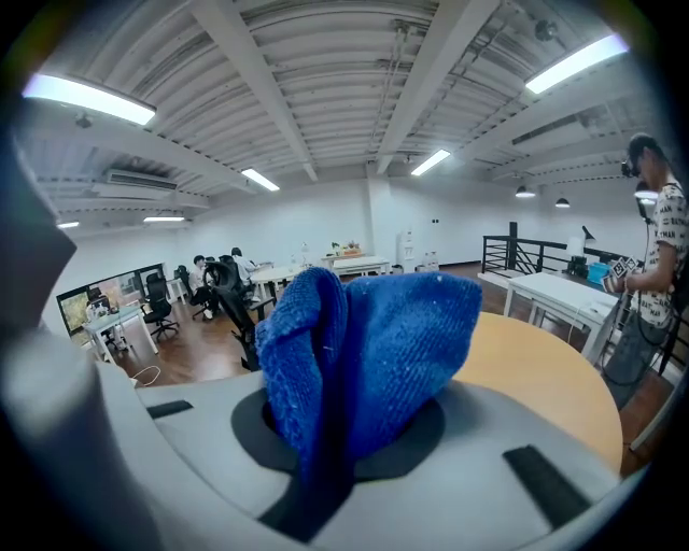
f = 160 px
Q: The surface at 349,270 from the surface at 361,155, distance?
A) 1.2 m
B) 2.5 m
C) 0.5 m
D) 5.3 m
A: B) 2.5 m
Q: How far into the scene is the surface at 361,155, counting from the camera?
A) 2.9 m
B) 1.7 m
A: A) 2.9 m
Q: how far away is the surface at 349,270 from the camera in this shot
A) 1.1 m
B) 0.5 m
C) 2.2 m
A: C) 2.2 m
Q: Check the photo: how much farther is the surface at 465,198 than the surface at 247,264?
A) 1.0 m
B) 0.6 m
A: B) 0.6 m
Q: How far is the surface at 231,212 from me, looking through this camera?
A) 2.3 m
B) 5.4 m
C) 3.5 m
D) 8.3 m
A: C) 3.5 m
